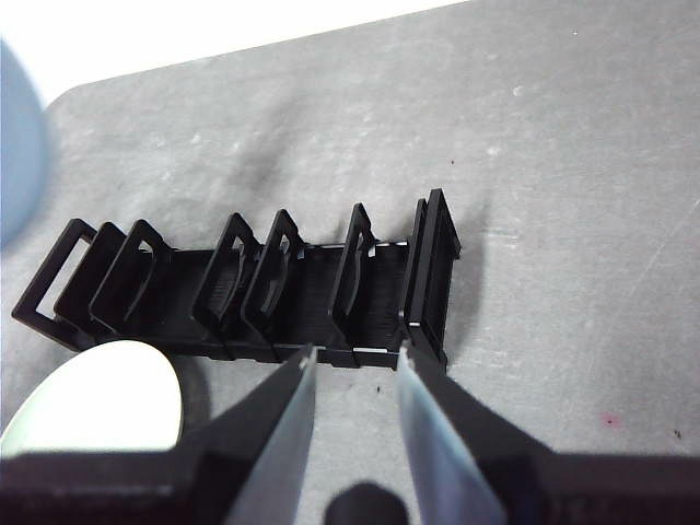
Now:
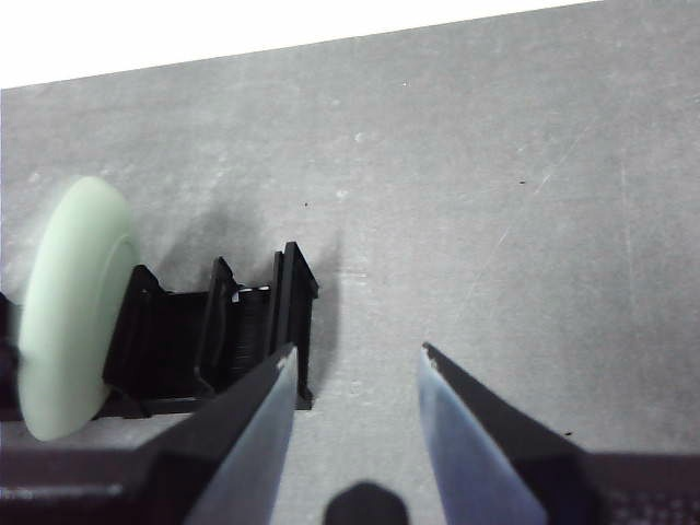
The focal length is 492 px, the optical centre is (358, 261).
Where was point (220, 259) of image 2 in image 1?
[359, 206]
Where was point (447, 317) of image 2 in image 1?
[620, 289]
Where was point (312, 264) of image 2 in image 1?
[455, 221]
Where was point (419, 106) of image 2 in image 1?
[593, 55]
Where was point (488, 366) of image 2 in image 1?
[673, 351]
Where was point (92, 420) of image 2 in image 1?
[232, 361]
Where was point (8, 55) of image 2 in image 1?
[181, 28]
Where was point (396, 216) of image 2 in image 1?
[558, 174]
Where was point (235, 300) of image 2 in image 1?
[371, 254]
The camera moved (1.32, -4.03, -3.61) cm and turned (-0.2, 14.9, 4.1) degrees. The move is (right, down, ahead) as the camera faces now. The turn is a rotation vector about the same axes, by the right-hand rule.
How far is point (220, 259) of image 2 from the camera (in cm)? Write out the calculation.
In image 1: (359, 206)
Lens distortion: small
Without the rotation = (359, 206) rotated by (0.2, -14.9, -4.1) degrees = (224, 207)
Parallax in y = 207 − 259 = -52 px
Pixels from centre = 207 − 261 = -54 px
Depth = (focal length × move down − pixels from centre × move ahead) / parallax = (492 × (-4.03) − (-54) × (-3.61)) / (-52) = (-1982.76 − 194.94) / (-52) = -2177.7 / (-52) = 41.9 cm
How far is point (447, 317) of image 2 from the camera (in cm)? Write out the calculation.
In image 1: (620, 289)
Lens distortion: small
Without the rotation = (620, 289) rotated by (0.2, -14.9, -4.1) degrees = (474, 272)
Parallax in y = 272 − 317 = -45 px
Pixels from centre = 272 − 261 = 11 px
Depth = (focal length × move down − pixels from centre × move ahead) / parallax = (492 × (-4.03) − 11 × (-3.61)) / (-45) = (-1982.76 − (-39.71)) / (-45) = -1943.05 / (-45) = 43.2 cm
